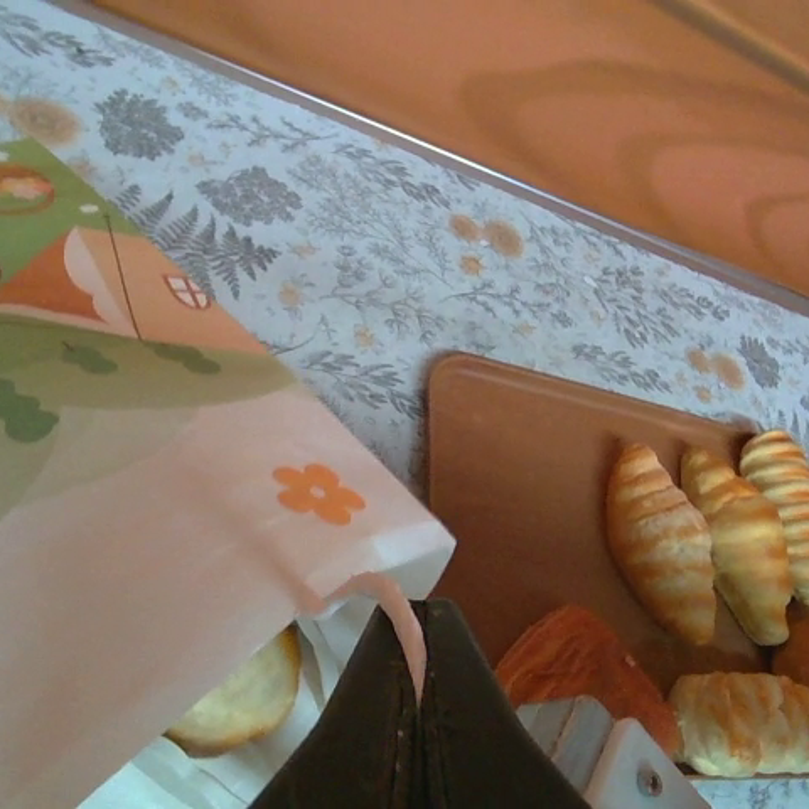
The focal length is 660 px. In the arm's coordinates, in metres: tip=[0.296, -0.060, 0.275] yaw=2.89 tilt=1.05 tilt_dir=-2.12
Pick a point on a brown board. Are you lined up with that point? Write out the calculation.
Brown board: at (519, 489)
Going straight down, the gripper lands at: (154, 729)
Offset right in the image ≈ 0.216 m
Offset up in the image ≈ 0.155 m
Image right, in the arm's axes = (cos(yaw), sin(yaw)) = (cos(2.89), sin(2.89)) = (-0.969, 0.249)
Image up, in the arm's axes = (-sin(yaw), cos(yaw)) = (-0.249, -0.969)
Move = offset right × image right + offset up × image up = 0.216 × (-0.969, 0.249) + 0.155 × (-0.249, -0.969) = (-0.248, -0.096) m
Goal = tip + move = (0.296, -0.060) + (-0.248, -0.096) = (0.048, -0.156) m
Distance to move = √((-0.248)² + (-0.096)²) = 0.266 m
Lined up (within 0.02 m)? 0.266 ≥ 0.02, so no
